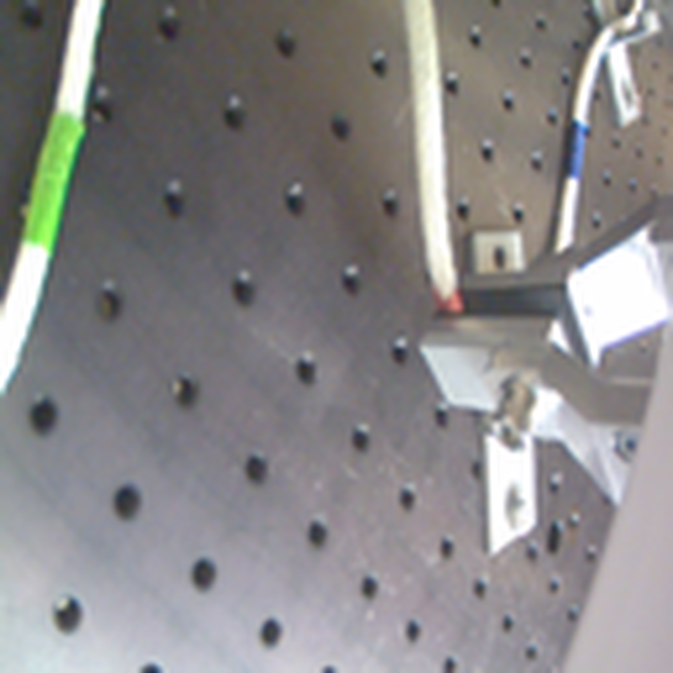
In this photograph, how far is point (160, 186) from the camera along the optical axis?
5.01 inches

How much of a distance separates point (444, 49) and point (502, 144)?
0.125 ft

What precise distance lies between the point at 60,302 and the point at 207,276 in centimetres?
3.7

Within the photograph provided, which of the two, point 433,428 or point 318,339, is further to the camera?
point 433,428

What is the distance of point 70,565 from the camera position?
0.112 m

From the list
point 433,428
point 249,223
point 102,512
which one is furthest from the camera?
point 433,428

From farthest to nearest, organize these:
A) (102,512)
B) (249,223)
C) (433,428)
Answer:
(433,428), (249,223), (102,512)

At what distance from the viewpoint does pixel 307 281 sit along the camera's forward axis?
0.497 ft

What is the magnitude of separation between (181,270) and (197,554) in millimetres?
53

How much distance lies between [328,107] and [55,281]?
0.282ft

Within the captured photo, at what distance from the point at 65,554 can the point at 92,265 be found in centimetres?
5.0

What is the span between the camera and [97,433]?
0.117 meters

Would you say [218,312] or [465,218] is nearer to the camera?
[218,312]

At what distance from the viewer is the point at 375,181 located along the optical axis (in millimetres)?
167

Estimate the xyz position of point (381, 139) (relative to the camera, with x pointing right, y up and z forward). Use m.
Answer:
(0.016, 0.046, 0.169)

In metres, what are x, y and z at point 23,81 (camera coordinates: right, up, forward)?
(-0.070, 0.043, 0.108)

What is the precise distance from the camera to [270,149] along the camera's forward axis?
5.73 inches

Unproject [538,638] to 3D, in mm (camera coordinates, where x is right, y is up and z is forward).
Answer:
(90, -99, 216)

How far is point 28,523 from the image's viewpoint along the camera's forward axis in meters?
0.107

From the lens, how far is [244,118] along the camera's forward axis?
0.141 meters

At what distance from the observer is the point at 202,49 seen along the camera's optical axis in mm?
134

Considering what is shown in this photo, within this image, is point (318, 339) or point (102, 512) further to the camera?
point (318, 339)

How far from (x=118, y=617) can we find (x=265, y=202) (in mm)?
87
